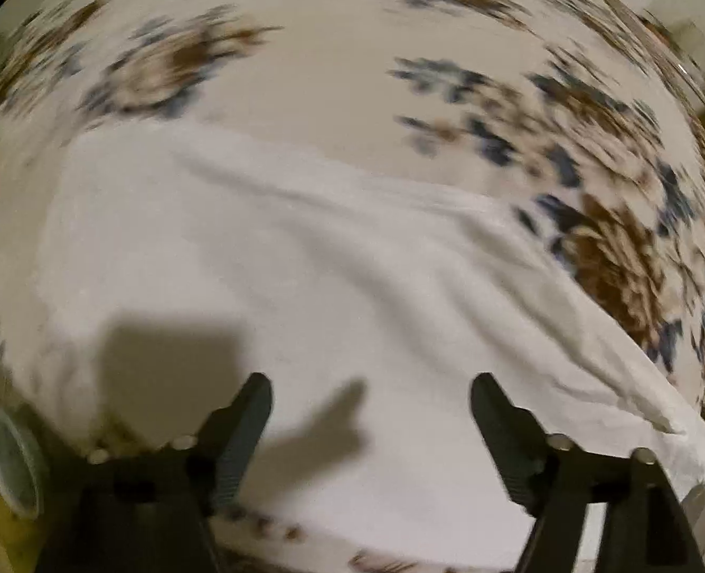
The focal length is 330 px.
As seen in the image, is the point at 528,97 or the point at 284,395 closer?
the point at 284,395

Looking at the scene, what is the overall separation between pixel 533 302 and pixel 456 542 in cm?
19.0

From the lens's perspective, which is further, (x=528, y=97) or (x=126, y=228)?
(x=528, y=97)

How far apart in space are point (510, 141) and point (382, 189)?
125 millimetres

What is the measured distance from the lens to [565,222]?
8.52 inches

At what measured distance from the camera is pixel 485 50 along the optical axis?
247 mm

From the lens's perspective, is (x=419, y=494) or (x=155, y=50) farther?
(x=155, y=50)

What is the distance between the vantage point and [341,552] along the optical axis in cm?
18.1

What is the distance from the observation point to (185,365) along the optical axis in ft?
0.61

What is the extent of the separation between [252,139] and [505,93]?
22.6 cm

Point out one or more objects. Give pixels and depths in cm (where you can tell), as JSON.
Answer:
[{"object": "pale round container", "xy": [10, 459]}, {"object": "floral cloth", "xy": [325, 89], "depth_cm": 21.5}]

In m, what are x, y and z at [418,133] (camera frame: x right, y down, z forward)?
(0.047, -0.112, 0.215)

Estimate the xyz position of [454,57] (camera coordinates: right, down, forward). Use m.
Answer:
(0.093, -0.217, 0.238)

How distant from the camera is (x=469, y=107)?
0.23 m

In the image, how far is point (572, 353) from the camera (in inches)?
7.73

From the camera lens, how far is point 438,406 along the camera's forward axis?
191 millimetres

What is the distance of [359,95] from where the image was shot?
21.7 cm

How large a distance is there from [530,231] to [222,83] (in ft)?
0.88
